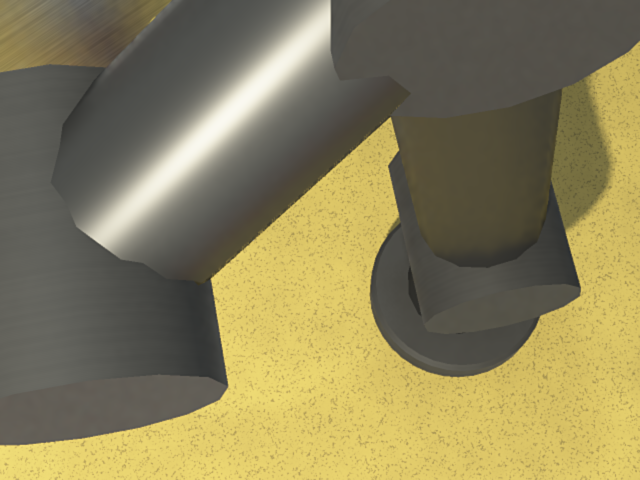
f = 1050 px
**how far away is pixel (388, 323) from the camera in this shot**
85.7 centimeters

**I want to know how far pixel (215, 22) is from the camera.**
34.5 centimeters

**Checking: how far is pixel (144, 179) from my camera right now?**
35.7 centimeters

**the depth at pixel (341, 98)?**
34.8 centimeters

